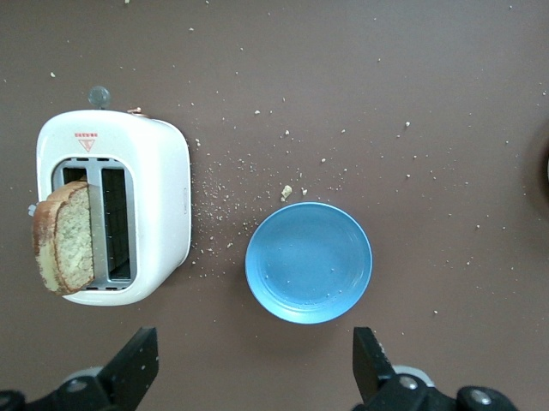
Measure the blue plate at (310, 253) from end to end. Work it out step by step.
Physical size ≈ 19.7 cm
Endpoints: (245, 262), (371, 262)
Size in pixels = 371 - 245 = 126 px
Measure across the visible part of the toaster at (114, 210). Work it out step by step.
Physical size ≈ 21.6 cm
Endpoints: (111, 110), (118, 304)
Size in pixels = √((118 - 111)² + (304 - 110)²) = 194 px
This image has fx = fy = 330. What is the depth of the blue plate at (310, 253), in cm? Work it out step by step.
Depth = focal length × physical size / size in pixels = 330 × 19.7 / 126 = 51.6 cm
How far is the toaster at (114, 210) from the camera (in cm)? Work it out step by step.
Depth = focal length × physical size / size in pixels = 330 × 21.6 / 194 = 36.7 cm
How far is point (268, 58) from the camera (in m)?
0.492
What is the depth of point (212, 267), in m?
0.542
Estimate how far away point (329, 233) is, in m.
0.526
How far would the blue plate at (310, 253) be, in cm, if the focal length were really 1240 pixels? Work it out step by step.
Depth = focal length × physical size / size in pixels = 1240 × 19.7 / 126 = 193.9 cm
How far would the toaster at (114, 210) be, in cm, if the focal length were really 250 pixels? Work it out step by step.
Depth = focal length × physical size / size in pixels = 250 × 21.6 / 194 = 27.8 cm
